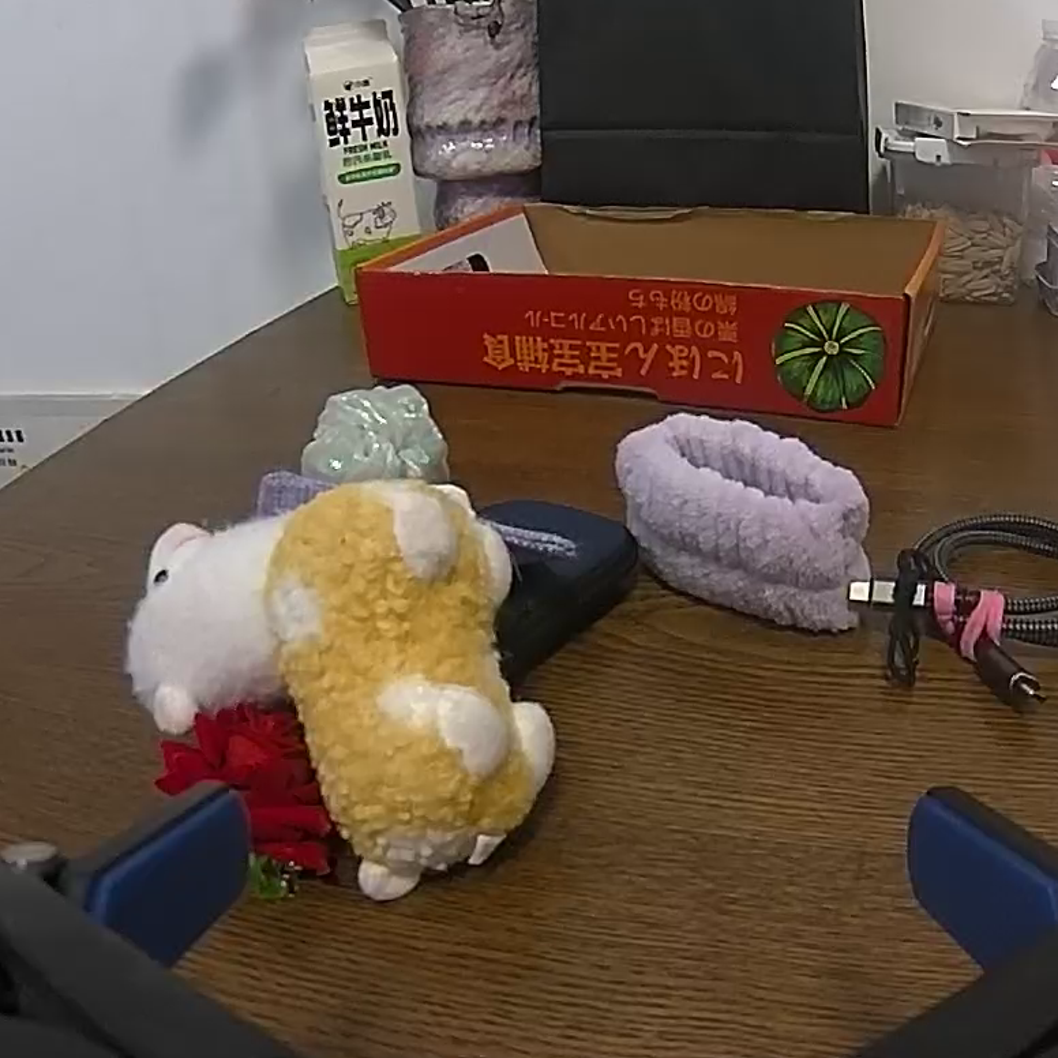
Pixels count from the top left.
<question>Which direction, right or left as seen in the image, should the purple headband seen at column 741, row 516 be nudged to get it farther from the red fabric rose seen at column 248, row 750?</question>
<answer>Right.</answer>
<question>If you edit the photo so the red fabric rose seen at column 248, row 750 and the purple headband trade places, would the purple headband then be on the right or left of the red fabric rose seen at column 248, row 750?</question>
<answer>Left.</answer>
